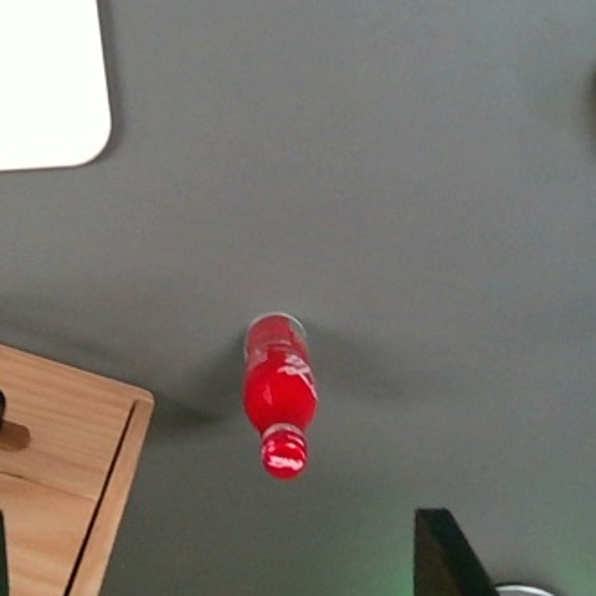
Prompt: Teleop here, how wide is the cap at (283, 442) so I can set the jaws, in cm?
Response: roughly 2.8 cm

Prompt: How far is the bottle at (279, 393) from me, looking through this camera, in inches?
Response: About 18.6 in from the camera.

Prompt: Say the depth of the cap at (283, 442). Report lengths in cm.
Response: 42.7 cm from the camera.

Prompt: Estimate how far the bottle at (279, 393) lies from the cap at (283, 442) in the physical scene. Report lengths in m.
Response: Just about 0.051 m.

